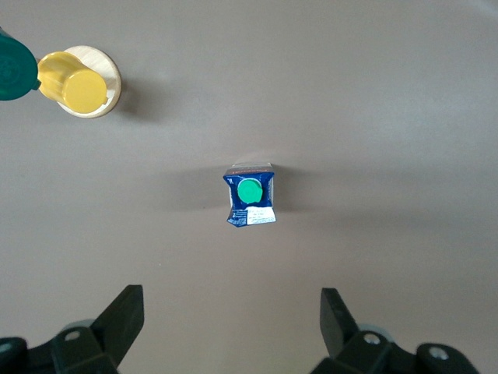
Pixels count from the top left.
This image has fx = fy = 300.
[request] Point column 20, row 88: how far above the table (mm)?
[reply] 265 millimeters
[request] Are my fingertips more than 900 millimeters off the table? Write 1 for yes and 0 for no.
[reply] 0
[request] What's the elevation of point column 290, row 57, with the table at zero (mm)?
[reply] 0 millimeters
